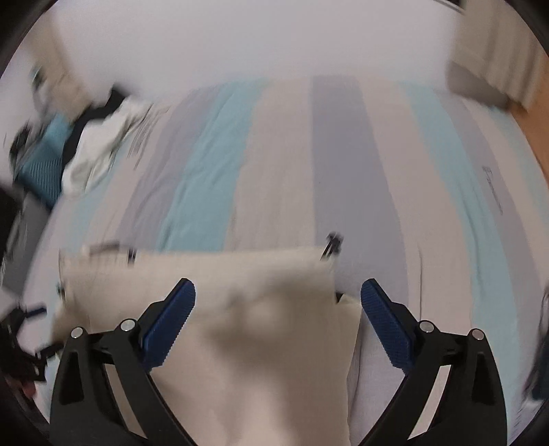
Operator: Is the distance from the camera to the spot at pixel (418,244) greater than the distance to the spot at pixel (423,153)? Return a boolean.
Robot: false
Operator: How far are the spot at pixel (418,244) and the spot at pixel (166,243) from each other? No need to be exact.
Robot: 444 mm
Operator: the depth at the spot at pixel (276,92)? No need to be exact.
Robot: 537 mm
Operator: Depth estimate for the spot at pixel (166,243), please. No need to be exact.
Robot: 350 mm
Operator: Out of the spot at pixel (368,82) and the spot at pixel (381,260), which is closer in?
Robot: the spot at pixel (381,260)
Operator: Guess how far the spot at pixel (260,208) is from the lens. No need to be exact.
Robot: 368 mm
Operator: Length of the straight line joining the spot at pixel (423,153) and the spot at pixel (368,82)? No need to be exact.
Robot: 322 mm
